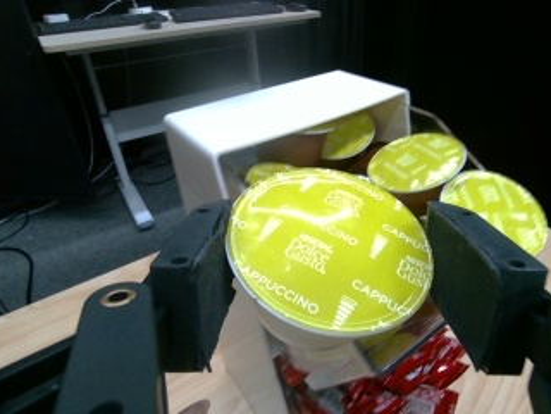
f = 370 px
[request] Estimate the distance from the camera to the coffee capsule near x=328, y=250.
[reply] 9.1 centimetres.
[request] What's the depth to the point at x=405, y=173?
[reply] 20.2 centimetres.
[request] i need the depth for the point at x=303, y=221
[reply] 9.6 centimetres.
[request] Checking: how far is the point at x=145, y=80 from my camera right now?
[reply] 171.6 centimetres.
[request] Estimate the distance from the camera to the point at x=281, y=373.
[reply] 22.6 centimetres.
[request] Depth of the point at x=71, y=42 from the viewer?
[reply] 112.7 centimetres.
